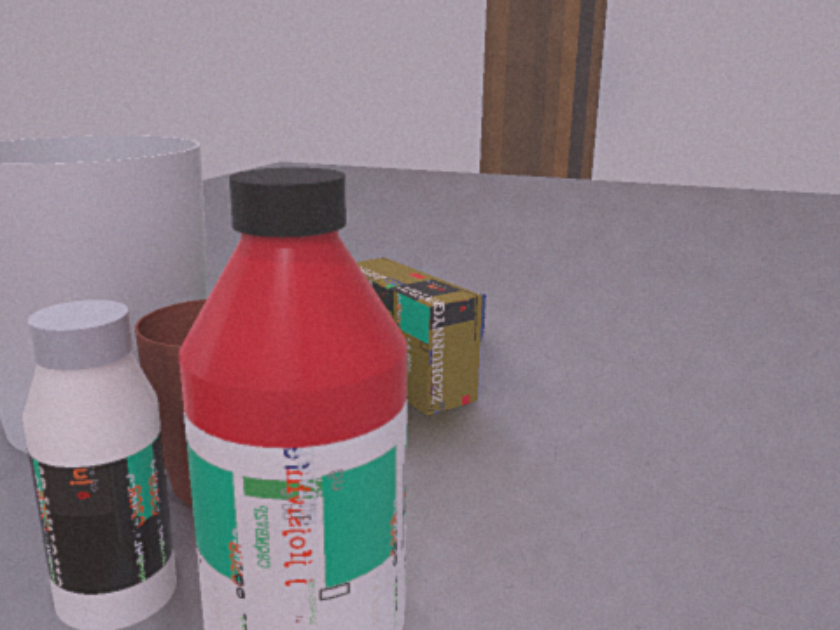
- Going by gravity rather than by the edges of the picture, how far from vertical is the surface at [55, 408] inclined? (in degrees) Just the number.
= 21
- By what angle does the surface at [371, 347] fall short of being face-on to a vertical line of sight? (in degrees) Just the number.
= 59
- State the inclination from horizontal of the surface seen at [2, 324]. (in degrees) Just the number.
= 87
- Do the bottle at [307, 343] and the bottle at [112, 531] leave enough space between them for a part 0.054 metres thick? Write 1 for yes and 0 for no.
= 0
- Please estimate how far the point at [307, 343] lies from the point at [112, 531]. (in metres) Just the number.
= 0.111
